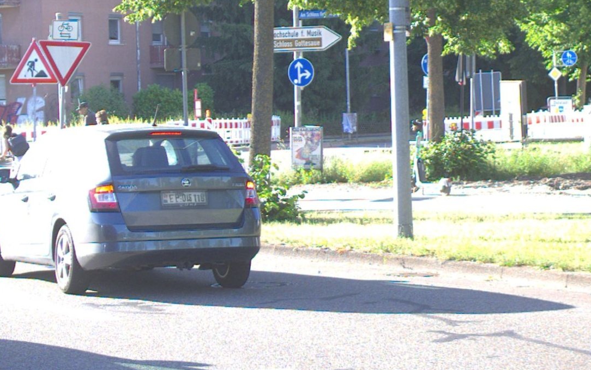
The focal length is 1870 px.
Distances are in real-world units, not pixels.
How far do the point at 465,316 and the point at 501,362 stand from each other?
2.35 meters

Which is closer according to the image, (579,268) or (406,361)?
(406,361)

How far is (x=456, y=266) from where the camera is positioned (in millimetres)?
17609

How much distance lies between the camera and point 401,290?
15.6 metres

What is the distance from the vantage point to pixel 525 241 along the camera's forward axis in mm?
18399

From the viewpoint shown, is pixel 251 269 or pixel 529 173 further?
pixel 529 173

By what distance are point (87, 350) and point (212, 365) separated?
43.6 inches

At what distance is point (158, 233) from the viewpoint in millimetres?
15110

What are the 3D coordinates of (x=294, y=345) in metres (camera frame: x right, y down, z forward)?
(-0.01, 1.02, 11.96)

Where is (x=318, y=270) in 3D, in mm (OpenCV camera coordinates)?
(215, 801, 17733)

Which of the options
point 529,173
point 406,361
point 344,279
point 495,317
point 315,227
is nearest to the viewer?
point 406,361

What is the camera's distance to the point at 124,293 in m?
15.6

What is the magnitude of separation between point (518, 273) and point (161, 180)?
3605 mm

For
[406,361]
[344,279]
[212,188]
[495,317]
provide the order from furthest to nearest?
[344,279], [212,188], [495,317], [406,361]

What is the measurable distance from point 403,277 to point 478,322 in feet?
12.4

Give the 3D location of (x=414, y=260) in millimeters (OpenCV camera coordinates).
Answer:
(1165, 739, 18425)

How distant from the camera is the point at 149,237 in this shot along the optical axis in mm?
15098

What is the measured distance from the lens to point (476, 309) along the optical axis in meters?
13.9

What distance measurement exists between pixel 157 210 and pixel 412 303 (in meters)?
2.25

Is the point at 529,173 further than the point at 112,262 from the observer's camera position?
Yes

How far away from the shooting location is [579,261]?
16.3 meters

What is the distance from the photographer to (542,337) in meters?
12.2

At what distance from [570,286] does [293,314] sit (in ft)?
10.3
